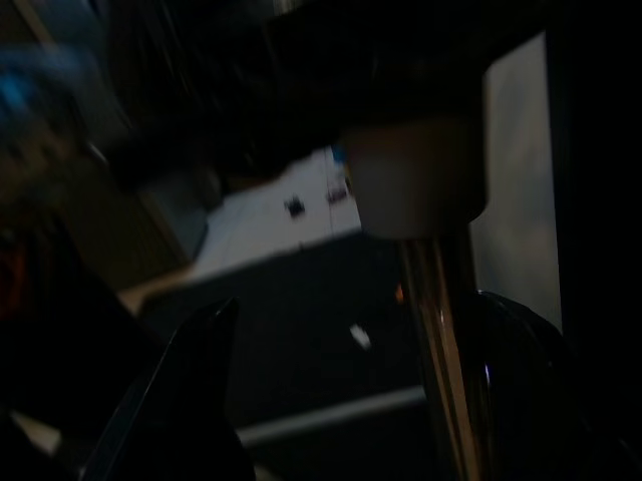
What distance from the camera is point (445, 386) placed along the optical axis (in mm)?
107

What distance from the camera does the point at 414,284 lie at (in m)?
0.10

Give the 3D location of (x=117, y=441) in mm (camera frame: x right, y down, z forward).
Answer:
(-31, 31, 61)

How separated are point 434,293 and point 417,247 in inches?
0.47

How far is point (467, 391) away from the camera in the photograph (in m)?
0.10

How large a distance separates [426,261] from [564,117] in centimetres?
31.0

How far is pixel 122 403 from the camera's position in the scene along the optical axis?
0.07 meters

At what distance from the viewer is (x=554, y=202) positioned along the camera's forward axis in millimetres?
376

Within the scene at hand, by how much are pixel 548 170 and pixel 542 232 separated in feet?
0.25

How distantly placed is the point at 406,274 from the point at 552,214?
13.93 inches

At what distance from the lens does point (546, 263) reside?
0.43 metres

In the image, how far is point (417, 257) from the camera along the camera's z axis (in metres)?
0.10

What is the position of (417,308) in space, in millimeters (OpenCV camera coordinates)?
(24, 17, 100)

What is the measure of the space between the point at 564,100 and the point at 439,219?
1.012ft

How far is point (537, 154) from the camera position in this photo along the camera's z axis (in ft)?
1.27

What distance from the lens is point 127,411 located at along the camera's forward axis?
6.4cm

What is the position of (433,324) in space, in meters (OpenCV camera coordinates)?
(0.027, 0.021, 0.100)
